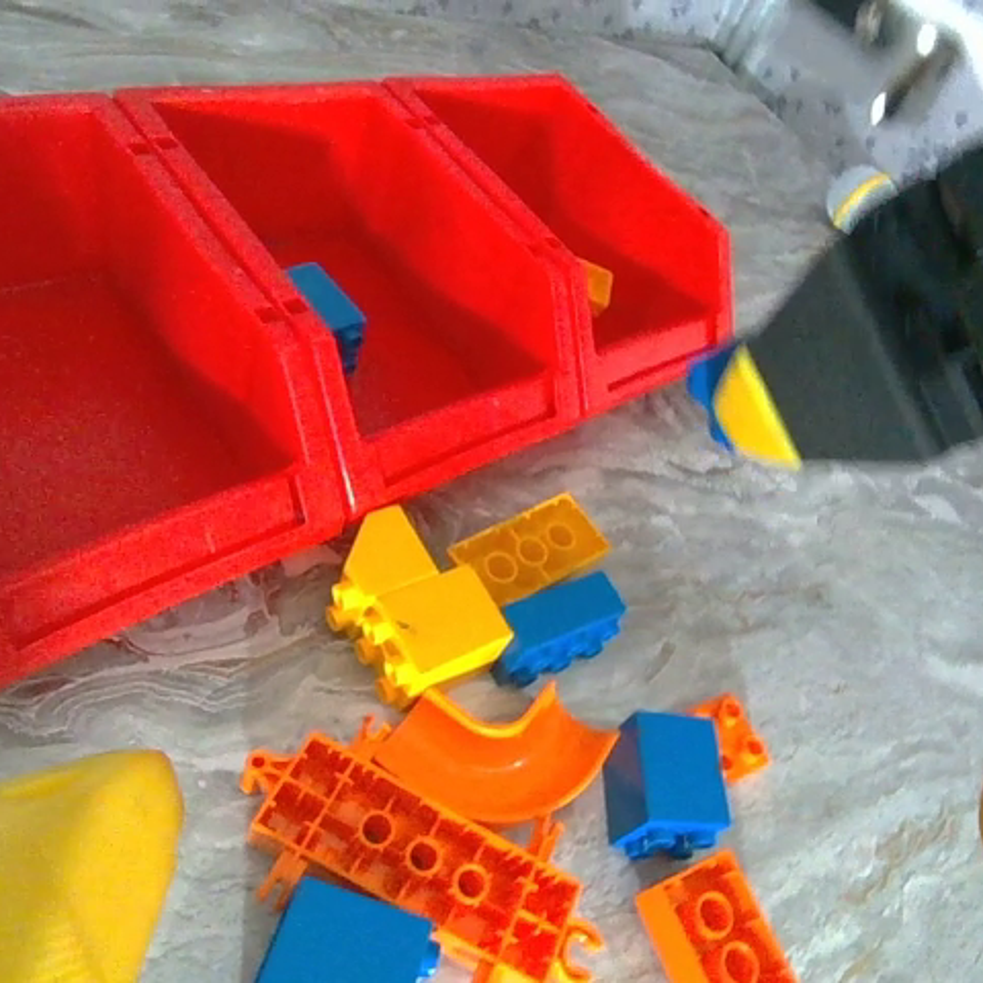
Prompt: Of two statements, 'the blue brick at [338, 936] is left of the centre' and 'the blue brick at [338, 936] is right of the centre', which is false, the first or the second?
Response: The second

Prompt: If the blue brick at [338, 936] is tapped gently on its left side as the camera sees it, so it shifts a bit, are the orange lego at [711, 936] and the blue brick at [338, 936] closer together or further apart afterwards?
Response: Closer together

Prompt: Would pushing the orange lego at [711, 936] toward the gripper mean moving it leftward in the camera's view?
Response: Yes

